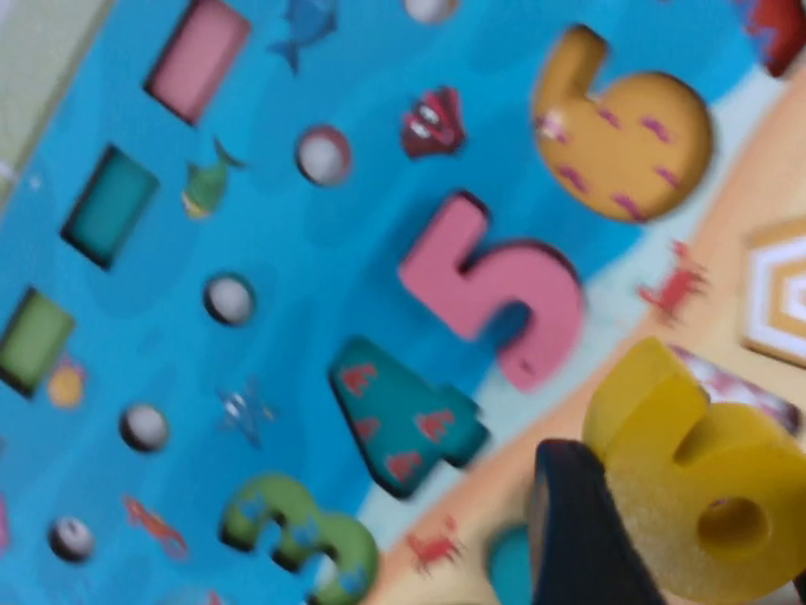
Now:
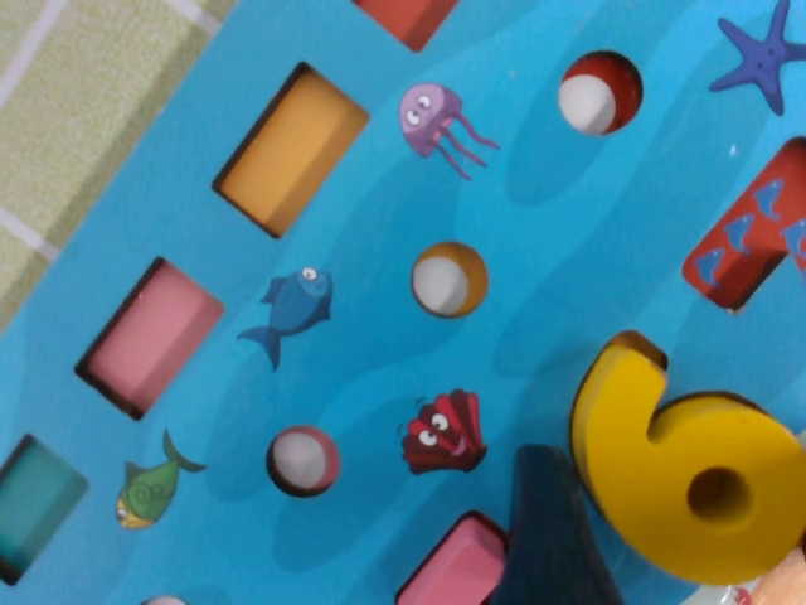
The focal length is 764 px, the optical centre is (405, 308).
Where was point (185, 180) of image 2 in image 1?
out of view
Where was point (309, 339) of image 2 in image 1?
[321, 49]
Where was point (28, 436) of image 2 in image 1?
[110, 146]
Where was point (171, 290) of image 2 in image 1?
[211, 19]
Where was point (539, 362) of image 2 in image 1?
[508, 56]
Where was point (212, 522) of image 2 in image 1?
[255, 208]
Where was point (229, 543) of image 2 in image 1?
[270, 224]
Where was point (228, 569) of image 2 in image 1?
[270, 245]
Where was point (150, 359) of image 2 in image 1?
[199, 80]
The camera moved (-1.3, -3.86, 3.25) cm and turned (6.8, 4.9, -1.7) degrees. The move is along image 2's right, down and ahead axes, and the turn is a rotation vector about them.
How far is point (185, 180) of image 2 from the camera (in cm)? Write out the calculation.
Same point in image 1: out of view, so can't triangulate
Depth by eye ≈ 12.1 cm
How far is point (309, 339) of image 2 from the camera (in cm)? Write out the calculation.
Same point in image 1: (321, 49)
Lens distortion: small
Corrected for the turn = (321, 49) rotated by (-6.8, -4.9, 1.7) degrees = (264, 141)
Shift in y = 141 − 339 = -198 px
Pixels from centre = 141 − 308 = -167 px
Depth = (focal length × move down − pixels from centre × move ahead) / shift = (764 × (-3.86) − (-167) × 3.25) / (-198) = (-2949.04 − (-542.75)) / (-198) = -2406.29 / (-198) = 12.2 cm
